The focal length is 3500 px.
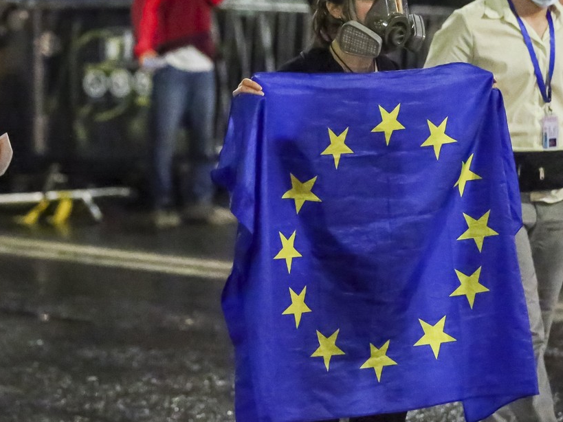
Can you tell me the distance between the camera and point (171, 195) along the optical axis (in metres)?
25.4

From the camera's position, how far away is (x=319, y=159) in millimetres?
9519

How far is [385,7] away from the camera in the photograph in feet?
31.4

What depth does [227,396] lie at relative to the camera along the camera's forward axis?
14.6 metres

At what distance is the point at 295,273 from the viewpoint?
9.44 m

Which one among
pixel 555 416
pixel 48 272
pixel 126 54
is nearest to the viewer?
pixel 555 416

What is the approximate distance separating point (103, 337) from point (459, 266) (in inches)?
287

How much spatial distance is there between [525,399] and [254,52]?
16.0 metres

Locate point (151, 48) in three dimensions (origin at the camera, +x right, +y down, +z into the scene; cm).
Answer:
(-89, -112, 2402)

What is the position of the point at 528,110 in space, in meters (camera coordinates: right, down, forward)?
(0.84, -0.34, 11.94)

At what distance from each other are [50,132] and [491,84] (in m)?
15.4

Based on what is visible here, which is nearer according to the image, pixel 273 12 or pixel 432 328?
pixel 432 328

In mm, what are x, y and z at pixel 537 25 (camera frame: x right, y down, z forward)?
(888, -644, 12108)

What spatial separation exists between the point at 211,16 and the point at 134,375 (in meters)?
9.88

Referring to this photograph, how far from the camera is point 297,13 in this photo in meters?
27.8

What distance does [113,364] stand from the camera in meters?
15.9

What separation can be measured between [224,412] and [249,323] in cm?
475

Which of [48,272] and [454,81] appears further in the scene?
[48,272]

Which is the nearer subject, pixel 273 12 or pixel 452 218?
pixel 452 218

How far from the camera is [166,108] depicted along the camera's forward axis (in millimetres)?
24441

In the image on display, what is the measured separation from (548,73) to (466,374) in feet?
7.52

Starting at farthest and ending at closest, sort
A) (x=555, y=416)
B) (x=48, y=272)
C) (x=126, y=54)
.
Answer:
(x=126, y=54) → (x=48, y=272) → (x=555, y=416)

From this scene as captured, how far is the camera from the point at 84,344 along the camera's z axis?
16.8m
